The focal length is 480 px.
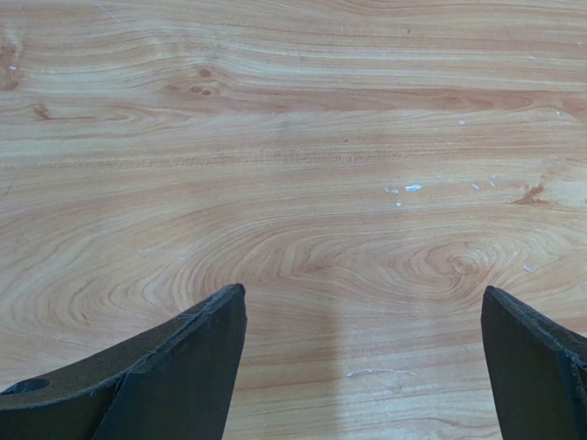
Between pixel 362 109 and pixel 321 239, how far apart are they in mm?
80

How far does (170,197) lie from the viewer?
0.24m

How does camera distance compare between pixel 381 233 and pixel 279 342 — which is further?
pixel 381 233

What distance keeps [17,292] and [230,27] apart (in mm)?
168

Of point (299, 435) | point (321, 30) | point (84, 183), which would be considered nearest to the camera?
point (299, 435)

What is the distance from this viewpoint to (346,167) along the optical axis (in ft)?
0.85

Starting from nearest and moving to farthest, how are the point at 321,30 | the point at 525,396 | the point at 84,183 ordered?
the point at 525,396 < the point at 84,183 < the point at 321,30

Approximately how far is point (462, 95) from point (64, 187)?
218 millimetres

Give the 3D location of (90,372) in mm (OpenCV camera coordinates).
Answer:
(-34, 26, 86)

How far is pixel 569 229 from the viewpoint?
26.4cm

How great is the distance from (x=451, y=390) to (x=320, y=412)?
6.7 cm

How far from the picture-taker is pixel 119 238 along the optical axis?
236 mm

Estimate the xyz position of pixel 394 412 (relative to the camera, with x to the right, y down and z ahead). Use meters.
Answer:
(0.049, 0.094, 0.225)

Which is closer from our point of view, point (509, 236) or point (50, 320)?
point (50, 320)

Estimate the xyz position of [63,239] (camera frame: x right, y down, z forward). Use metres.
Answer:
(-0.102, 0.009, 0.234)

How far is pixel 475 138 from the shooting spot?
27.3 cm

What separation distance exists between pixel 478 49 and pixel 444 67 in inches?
1.16

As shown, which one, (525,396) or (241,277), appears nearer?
(525,396)

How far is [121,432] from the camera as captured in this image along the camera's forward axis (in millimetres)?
77

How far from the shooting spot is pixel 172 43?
268 millimetres

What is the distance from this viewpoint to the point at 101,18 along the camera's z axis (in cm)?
26.7

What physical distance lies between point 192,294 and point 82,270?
0.160 ft

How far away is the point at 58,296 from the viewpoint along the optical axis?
0.23m
